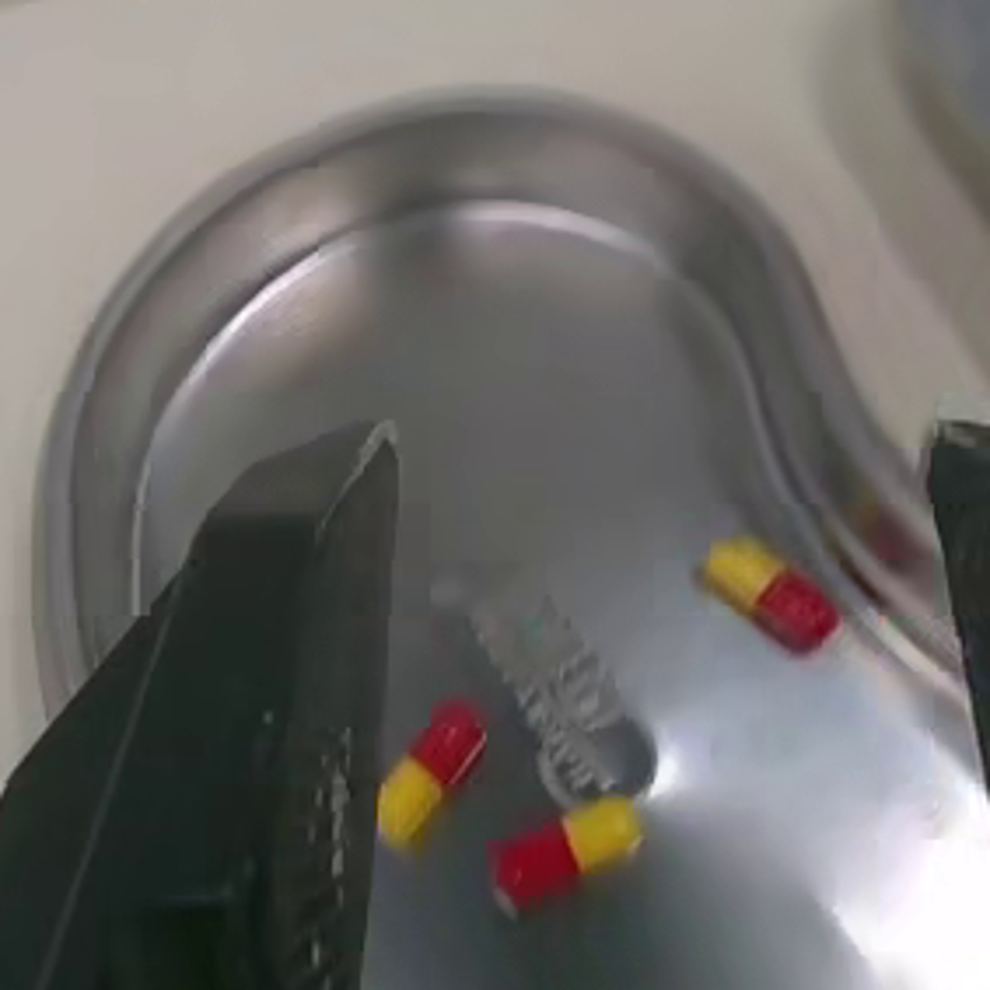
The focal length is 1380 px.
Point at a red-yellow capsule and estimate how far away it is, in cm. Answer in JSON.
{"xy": [788, 606], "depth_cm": 18.8}
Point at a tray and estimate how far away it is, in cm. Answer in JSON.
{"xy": [585, 334], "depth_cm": 21.6}
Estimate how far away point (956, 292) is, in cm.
22.4
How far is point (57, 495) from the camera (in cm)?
17.9
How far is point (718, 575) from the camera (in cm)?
19.3
